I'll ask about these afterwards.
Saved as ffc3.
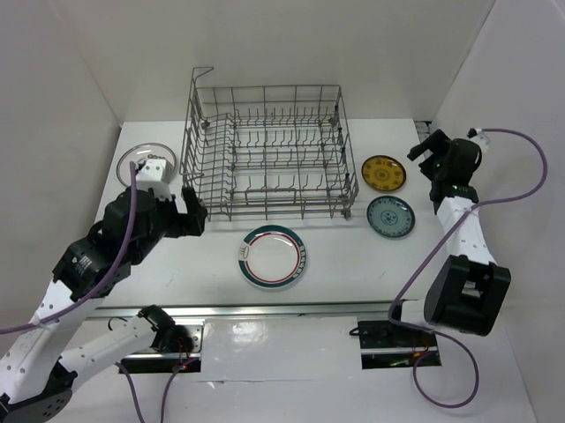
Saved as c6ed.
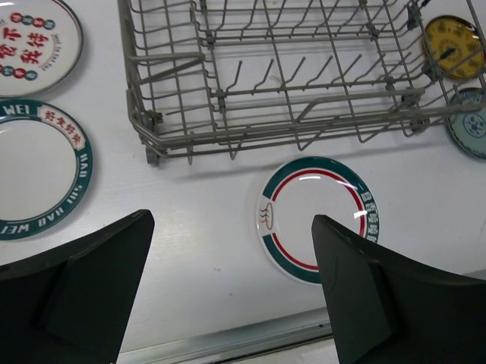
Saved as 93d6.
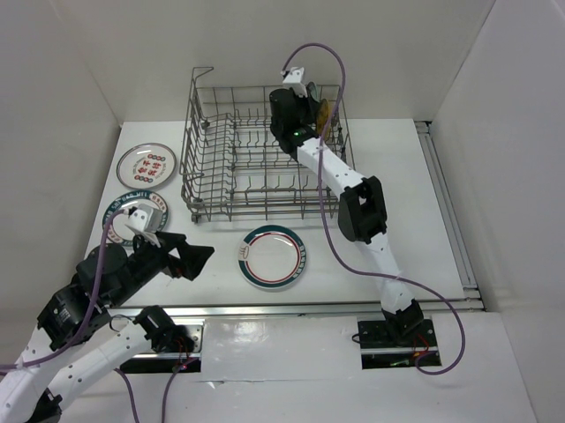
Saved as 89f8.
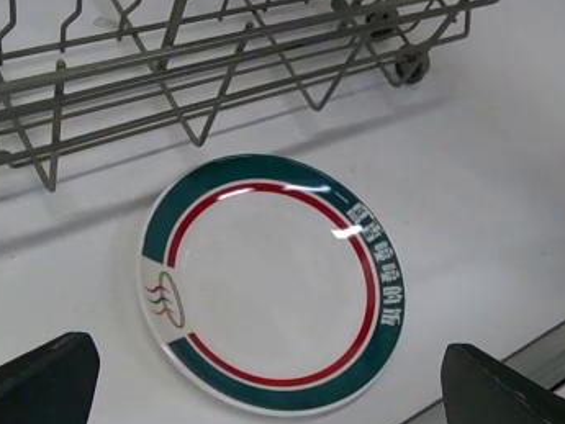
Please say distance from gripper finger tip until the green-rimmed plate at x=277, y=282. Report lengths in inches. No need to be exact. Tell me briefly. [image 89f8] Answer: Around 13 inches, I'd say.
